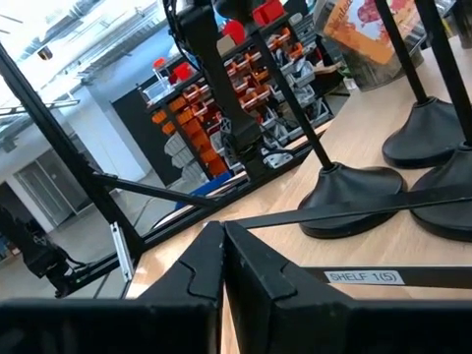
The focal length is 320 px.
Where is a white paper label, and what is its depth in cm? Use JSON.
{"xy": [352, 276], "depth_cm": 16.6}
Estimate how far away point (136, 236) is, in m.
0.85
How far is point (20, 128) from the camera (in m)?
5.02
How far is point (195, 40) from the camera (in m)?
0.62
